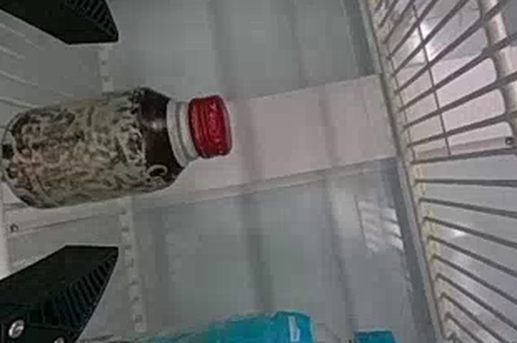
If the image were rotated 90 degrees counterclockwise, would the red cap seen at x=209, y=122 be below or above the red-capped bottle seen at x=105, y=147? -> above
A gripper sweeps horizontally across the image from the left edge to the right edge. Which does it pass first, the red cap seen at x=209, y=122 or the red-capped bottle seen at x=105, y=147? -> the red-capped bottle
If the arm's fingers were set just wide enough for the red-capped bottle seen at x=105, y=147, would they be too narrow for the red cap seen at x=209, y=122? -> no
